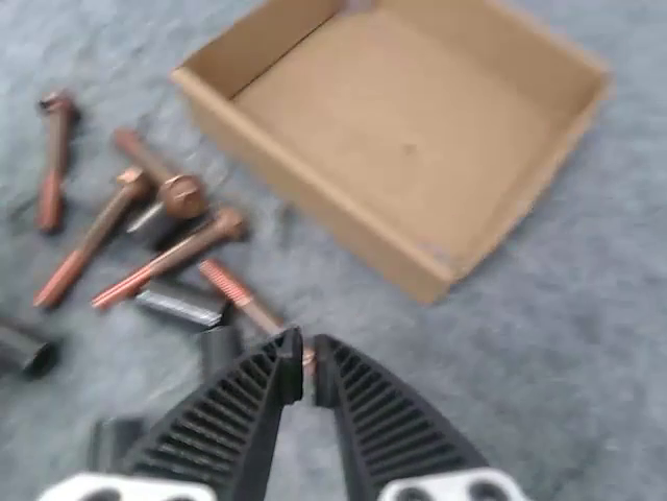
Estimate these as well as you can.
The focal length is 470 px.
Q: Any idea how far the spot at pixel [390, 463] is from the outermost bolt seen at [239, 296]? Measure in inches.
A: approximately 5.6 in
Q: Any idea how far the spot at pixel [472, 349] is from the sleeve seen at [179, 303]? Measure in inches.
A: approximately 5.3 in
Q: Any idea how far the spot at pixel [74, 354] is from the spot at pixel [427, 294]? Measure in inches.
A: approximately 6.2 in
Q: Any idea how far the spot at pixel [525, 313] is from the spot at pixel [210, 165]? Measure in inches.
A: approximately 6.9 in
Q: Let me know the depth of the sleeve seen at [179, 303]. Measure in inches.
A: approximately 8.4 in
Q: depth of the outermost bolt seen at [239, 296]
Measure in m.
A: approximately 0.214 m
